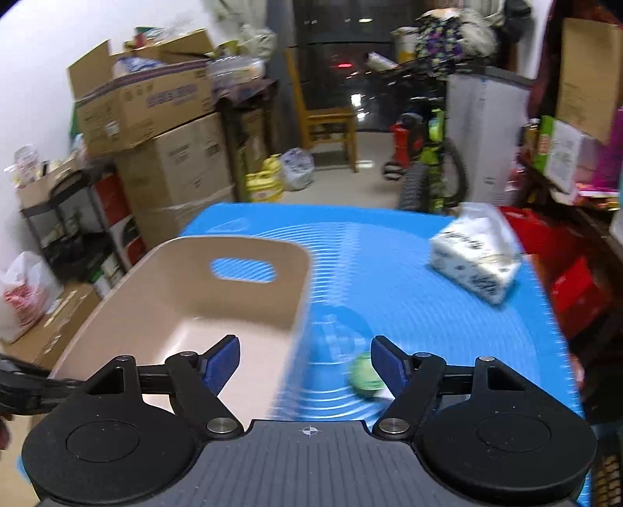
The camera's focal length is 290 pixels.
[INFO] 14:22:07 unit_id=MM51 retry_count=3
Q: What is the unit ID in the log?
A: The unit ID is MM51.
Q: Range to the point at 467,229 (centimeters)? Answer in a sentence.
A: The point at 467,229 appears at a camera distance of 40.4 cm.
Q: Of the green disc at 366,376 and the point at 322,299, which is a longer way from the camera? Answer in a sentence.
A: Of the green disc at 366,376 and the point at 322,299, the one with the larger depth is the point at 322,299.
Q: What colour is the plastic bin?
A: The plastic bin is beige.
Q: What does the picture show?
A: A black gripper reaches over a blue-covered table holding a beige bin, a tissue pack and a small green round object, in a cluttered room with cardboard boxes, a chair and a small bike.
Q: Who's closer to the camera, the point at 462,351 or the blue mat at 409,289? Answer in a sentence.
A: Of the point at 462,351 and the blue mat at 409,289, the lower depth value goes to the point at 462,351.
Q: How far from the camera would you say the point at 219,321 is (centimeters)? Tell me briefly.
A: The scene depth at the point at 219,321 is 37.7 cm.
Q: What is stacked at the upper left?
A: Cardboard boxes are stacked there.
